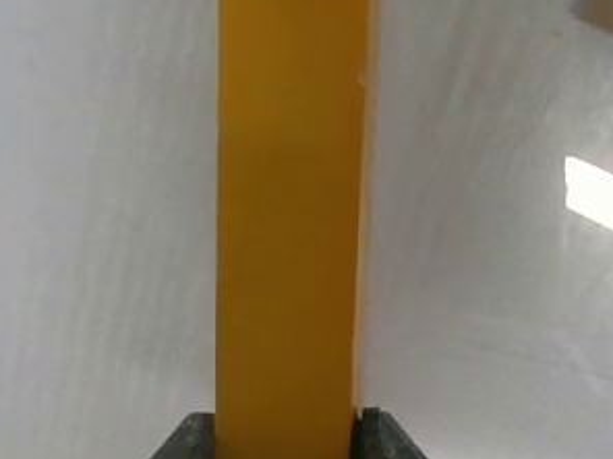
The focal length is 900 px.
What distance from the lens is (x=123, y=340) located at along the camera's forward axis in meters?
0.18

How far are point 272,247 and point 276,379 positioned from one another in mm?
19

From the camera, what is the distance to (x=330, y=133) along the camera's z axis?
125 mm

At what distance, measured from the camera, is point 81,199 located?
0.576 feet

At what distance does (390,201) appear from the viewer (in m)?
0.16

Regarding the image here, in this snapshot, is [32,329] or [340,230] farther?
[32,329]

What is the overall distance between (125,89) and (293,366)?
0.231 ft

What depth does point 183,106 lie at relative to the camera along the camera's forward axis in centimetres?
16.8

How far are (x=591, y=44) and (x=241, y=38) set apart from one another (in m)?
0.06

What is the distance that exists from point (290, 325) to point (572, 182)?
0.06 m

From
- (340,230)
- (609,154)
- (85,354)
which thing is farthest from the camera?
(85,354)

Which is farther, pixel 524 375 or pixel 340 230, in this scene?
pixel 524 375

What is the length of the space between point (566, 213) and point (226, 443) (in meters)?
0.07

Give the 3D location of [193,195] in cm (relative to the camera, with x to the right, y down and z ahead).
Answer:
(-2.1, -0.6, 17.1)

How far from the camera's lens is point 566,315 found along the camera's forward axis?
0.16 m

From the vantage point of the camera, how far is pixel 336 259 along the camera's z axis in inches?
4.96

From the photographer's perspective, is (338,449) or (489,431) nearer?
(338,449)

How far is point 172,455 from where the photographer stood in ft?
0.38

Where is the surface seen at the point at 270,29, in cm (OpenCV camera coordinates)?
(-0.5, -2.7, 12.5)

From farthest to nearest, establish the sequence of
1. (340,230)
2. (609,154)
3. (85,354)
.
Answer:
(85,354) → (609,154) → (340,230)

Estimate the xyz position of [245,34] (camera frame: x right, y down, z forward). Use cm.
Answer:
(-0.8, -2.6, 12.5)

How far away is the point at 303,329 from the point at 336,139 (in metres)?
0.03

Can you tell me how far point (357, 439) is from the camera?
13.5 cm
